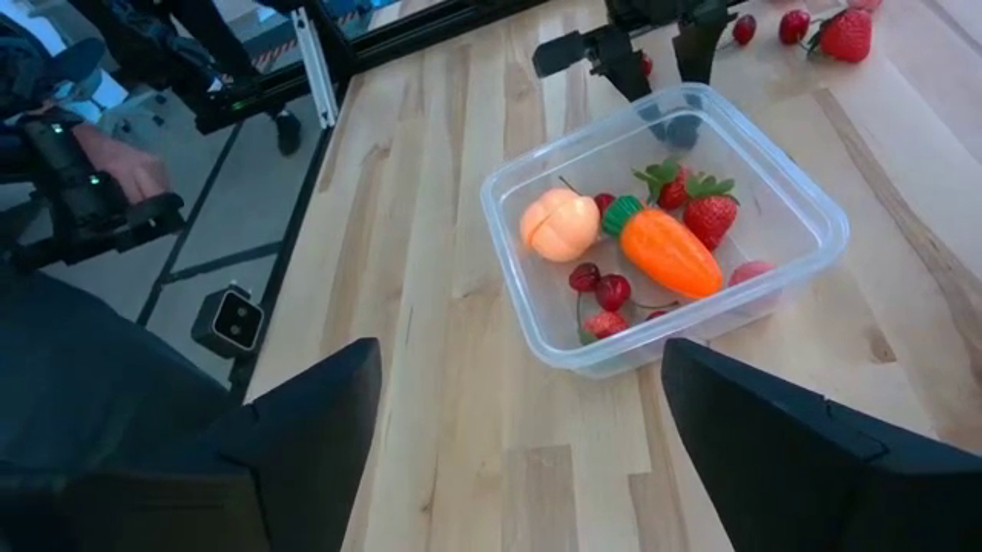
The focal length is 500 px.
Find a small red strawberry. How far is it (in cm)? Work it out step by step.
Position in the image: (714, 206)
Endpoints: (685, 210), (735, 216)
Size in the image = √((735 − 685)² + (216 − 210)²) = 50 px
Real size ≈ 3.0 cm
Depth = focal length × real size / size in the image = 500 × 3.0 / 50 = 30.0 cm
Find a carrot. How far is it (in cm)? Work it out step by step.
Position in the image: (666, 252)
Endpoints: (644, 271), (683, 225)
Size in the image = √((683 − 644)² + (271 − 225)²) = 60 px
Real size ≈ 3.7 cm
Depth = focal length × real size / size in the image = 500 × 3.7 / 60 = 30.8 cm
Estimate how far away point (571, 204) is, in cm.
33.8
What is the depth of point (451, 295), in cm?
39.4
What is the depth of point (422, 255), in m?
0.433
